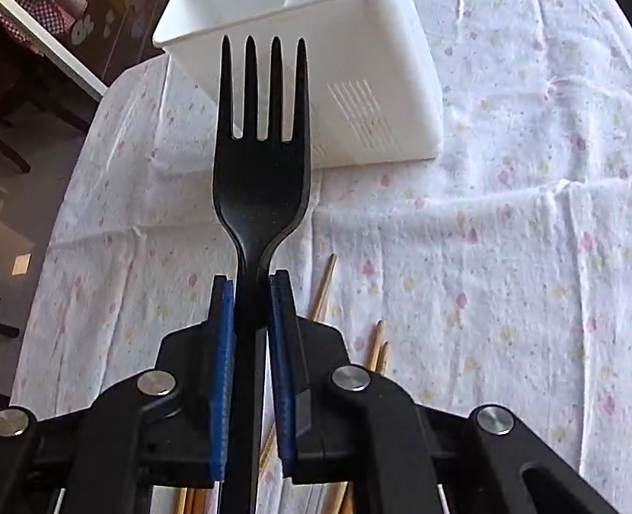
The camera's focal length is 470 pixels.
1. What is the distance between the camera and the spot at column 68, row 106?
1) 294.8 centimetres
2) 439.3 centimetres
3) 132.8 centimetres
4) 197.8 centimetres
4)
2. Check if the spot at column 497, row 181 is closer to camera than the spot at column 304, row 198.
1) Yes
2) No
2)
3. What's the distance to the spot at column 378, row 302 from the camera position?
1) 61.1 centimetres
2) 30.2 centimetres
3) 15.0 centimetres
4) 123.6 centimetres
2)
4. Depth to the spot at column 579, row 164, please.
1) 15.1 centimetres
2) 27.5 centimetres
3) 8.3 centimetres
2)
5. Is it the spot at column 564, row 14 or the spot at column 353, row 92 that's closer to the camera?
1) the spot at column 353, row 92
2) the spot at column 564, row 14
1)
